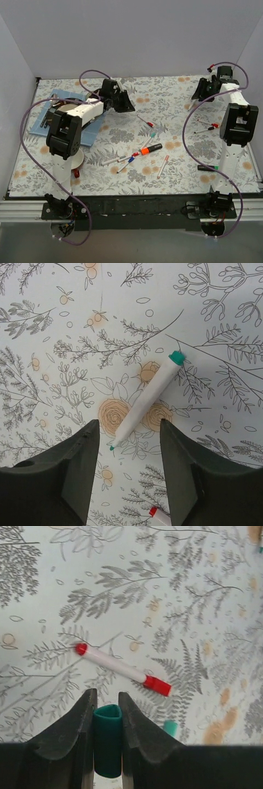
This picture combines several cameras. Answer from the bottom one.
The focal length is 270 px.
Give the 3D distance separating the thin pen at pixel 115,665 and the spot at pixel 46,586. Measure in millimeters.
Around 82 mm.

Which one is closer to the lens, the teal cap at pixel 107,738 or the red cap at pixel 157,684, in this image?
Should be the teal cap.

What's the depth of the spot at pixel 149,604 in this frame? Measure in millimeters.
It's about 245 mm away.

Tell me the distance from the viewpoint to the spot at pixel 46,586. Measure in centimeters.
18 cm.

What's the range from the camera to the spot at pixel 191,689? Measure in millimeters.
About 306 mm from the camera.

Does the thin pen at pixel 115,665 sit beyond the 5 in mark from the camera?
yep

